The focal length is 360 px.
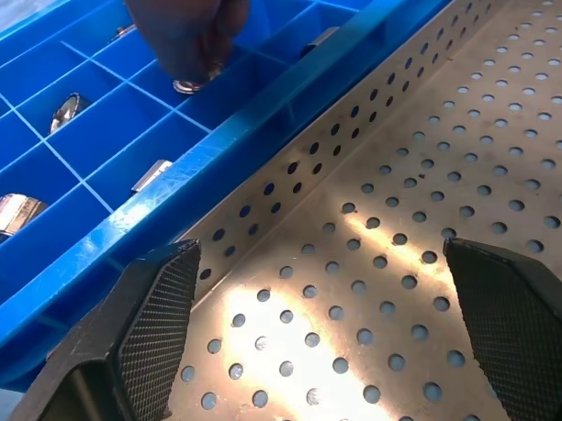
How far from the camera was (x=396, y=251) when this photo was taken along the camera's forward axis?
0.181 m

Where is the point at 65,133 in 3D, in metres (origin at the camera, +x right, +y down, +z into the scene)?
(-0.121, -0.044, 0.202)

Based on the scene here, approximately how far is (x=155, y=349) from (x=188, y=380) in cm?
11.0

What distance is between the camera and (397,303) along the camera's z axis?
0.167 metres

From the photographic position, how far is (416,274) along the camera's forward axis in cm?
17.3

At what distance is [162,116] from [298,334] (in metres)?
0.141

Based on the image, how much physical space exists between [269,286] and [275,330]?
0.022m

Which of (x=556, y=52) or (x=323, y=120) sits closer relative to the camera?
(x=323, y=120)

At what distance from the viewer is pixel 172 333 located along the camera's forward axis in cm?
7.8

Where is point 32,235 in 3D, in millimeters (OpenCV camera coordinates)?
(-114, 11, 165)

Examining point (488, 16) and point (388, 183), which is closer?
point (388, 183)

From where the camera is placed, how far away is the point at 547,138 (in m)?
0.199

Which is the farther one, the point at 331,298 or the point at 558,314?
the point at 331,298

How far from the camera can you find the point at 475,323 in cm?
8.8

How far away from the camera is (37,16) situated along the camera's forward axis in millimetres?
264

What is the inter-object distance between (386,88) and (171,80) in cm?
13.6

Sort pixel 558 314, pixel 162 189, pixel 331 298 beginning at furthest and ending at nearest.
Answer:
pixel 331 298, pixel 162 189, pixel 558 314

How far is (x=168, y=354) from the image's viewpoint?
2.99 inches

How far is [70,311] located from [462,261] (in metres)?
0.130

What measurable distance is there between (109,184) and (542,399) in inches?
7.28

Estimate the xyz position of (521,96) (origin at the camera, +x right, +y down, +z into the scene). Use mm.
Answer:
(147, -70, 219)

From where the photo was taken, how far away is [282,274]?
0.605 ft

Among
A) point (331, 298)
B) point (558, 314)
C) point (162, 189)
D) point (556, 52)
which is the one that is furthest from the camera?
point (556, 52)
